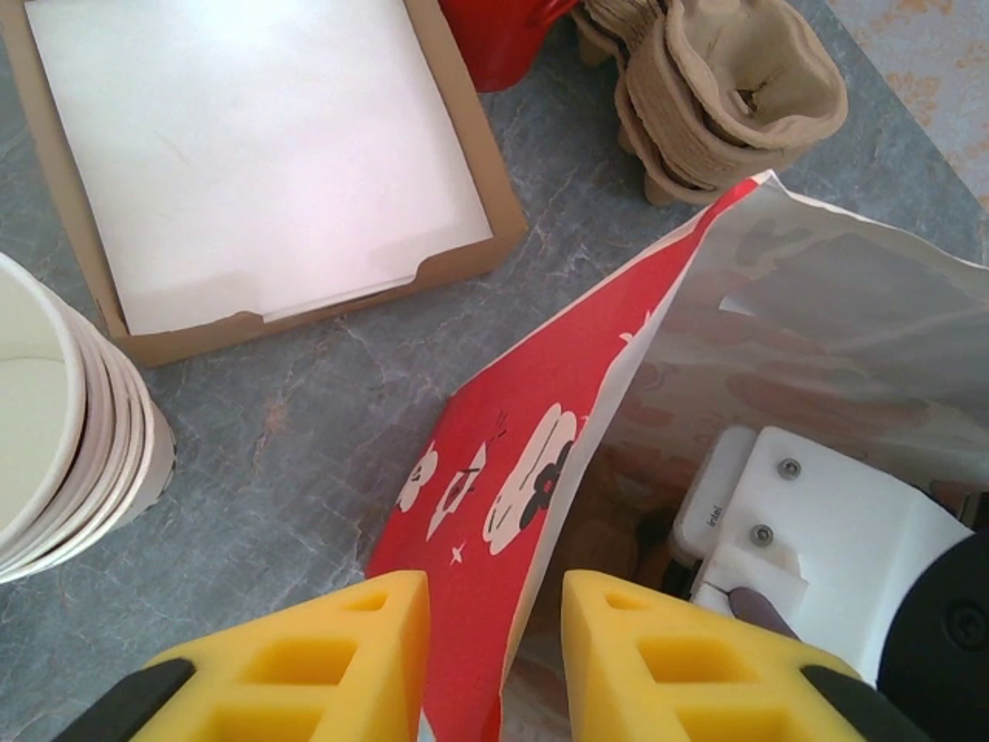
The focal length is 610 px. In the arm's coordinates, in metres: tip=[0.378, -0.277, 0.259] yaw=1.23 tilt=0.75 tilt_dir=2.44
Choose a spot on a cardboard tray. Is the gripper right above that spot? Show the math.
Cardboard tray: at (475, 258)
Where the gripper would land: (490, 595)
Error right in the image ~ 0.054 m (measured in the arm's xy plane; from this camera angle, the point appears left of the landing spot)
Error up in the image ~ 0.152 m
Image right, in the arm's axes = (cos(yaw), sin(yaw)) = (cos(1.23), sin(1.23)) = (0.334, 0.942)
Image up, in the arm's axes = (-sin(yaw), cos(yaw)) = (-0.942, 0.334)
Move = error right * image right + error up * image up = 0.054 * (0.334, 0.942) + 0.152 * (-0.942, 0.334) = (-0.125, 0.102) m
Target = tip + move = (0.378, -0.277) + (-0.125, 0.102) = (0.253, -0.175) m
Distance to move = sqrt((-0.125)**2 + 0.102**2) = 0.161 m
Lined up (within 0.02 m)? 0.161 >= 0.02, so no
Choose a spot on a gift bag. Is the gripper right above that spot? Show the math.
Gift bag: at (791, 313)
Where the gripper would land: (490, 595)
Error right in the image ~ 0.080 m
Error up in the image ~ 0.059 m
Image right, in the arm's axes = (cos(yaw), sin(yaw)) = (cos(1.23), sin(1.23)) = (0.334, 0.942)
Image up, in the arm's axes = (-sin(yaw), cos(yaw)) = (-0.942, 0.334)
Move = error right * image right + error up * image up = 0.080 * (0.334, 0.942) + 0.059 * (-0.942, 0.334) = (-0.029, 0.095) m
Target = tip + move = (0.378, -0.277) + (-0.029, 0.095) = (0.349, -0.182) m
Distance to move = sqrt((-0.029)**2 + 0.095**2) = 0.099 m
Lined up (within 0.02 m)? 0.099 >= 0.02, so no
